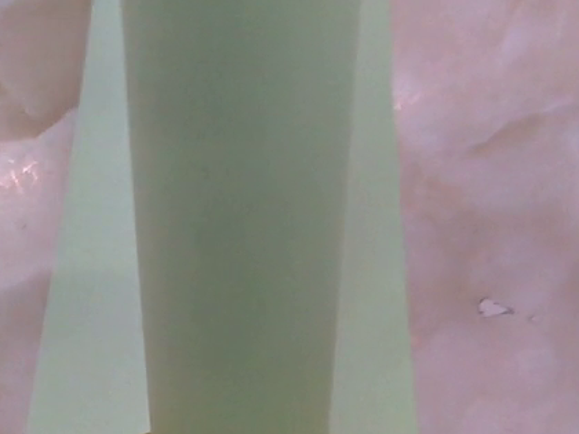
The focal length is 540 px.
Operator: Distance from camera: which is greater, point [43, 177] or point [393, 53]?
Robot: Point [393, 53].
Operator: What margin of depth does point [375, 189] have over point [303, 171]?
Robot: 86 millimeters.
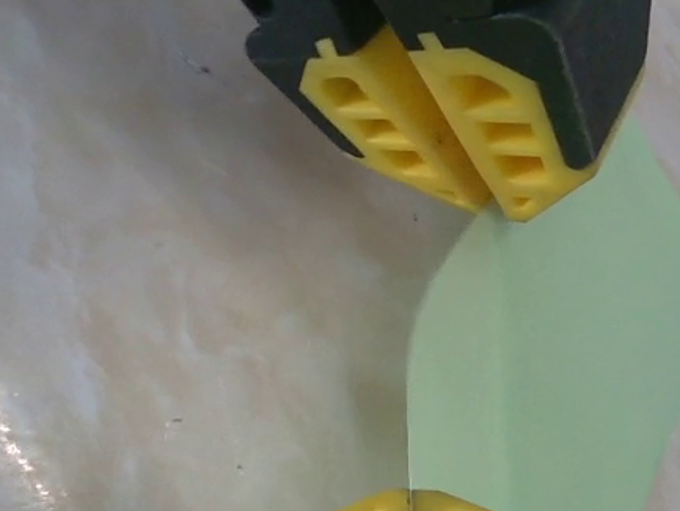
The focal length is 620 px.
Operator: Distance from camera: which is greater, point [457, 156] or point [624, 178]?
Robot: Point [624, 178].
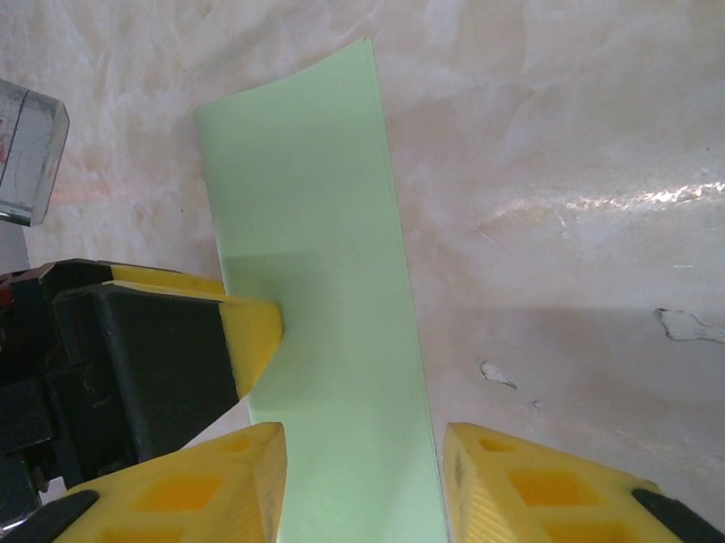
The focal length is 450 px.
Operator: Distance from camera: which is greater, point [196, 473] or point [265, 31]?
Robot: Point [265, 31].
